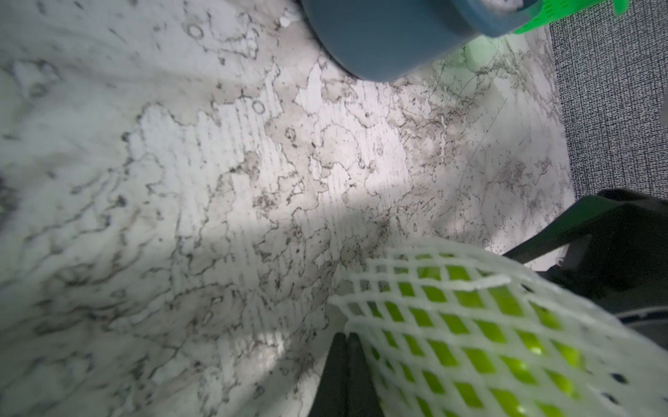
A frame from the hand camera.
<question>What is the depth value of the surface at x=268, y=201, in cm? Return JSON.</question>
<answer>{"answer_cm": 9.3}</answer>
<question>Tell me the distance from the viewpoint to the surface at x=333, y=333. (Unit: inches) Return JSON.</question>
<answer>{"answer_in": 4.2}</answer>
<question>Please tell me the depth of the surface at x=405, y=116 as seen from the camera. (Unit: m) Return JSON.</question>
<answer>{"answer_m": 0.152}</answer>
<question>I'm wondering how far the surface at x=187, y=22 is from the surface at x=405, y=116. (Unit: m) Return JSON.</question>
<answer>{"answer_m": 0.119}</answer>
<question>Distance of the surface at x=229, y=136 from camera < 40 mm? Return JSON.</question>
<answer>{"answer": false}</answer>
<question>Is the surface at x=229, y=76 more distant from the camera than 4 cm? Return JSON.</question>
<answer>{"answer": true}</answer>
